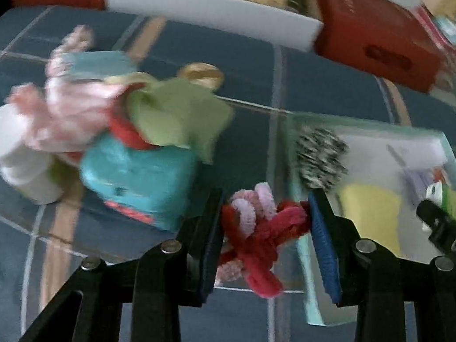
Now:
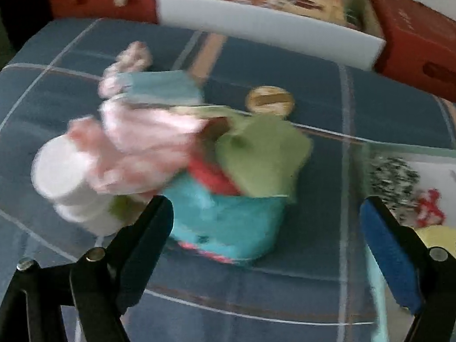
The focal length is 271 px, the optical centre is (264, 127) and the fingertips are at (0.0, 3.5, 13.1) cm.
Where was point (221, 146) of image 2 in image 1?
[133, 104]
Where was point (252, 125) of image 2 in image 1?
[164, 87]
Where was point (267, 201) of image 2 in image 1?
[177, 156]
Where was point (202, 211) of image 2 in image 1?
[119, 165]
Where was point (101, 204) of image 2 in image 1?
[39, 167]
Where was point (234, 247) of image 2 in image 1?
[147, 198]
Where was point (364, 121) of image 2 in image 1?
[296, 97]
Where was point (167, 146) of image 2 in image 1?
[94, 109]
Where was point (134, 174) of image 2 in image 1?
[62, 132]
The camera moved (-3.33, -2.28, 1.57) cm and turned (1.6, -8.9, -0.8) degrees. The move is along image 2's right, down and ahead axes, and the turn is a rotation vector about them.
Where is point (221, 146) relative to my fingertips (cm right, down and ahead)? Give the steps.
Match in image 1: (133, 104)
Lens distortion: too large to triangulate
Estimated depth: about 15.2 cm
Right of the camera = (x - centre x) * depth / focal length = (221 - 264) * 15.2 / 271 = -2.4 cm
Down from the camera = (y - centre y) * depth / focal length = (146 - 127) * 15.2 / 271 = 1.1 cm
From the fingertips = (right, down, depth) - fingertips = (-2.4, 1.1, 15.2) - (0.0, 3.5, 13.1) = (-2.4, -2.4, 2.1) cm
Between the fingers? no
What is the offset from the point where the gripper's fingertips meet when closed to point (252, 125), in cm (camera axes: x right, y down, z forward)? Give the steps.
Match in image 1: (164, 87)
Lens distortion: too large to triangulate
Estimated depth: about 17.4 cm
Right of the camera = (x - centre x) * depth / focal length = (252 - 264) * 17.4 / 271 = -0.8 cm
Down from the camera = (y - centre y) * depth / focal length = (125 - 127) * 17.4 / 271 = -0.1 cm
From the fingertips = (right, down, depth) - fingertips = (-0.8, -0.1, 17.4) - (0.0, 3.5, 13.1) = (-0.8, -3.6, 4.3) cm
Between the fingers? no
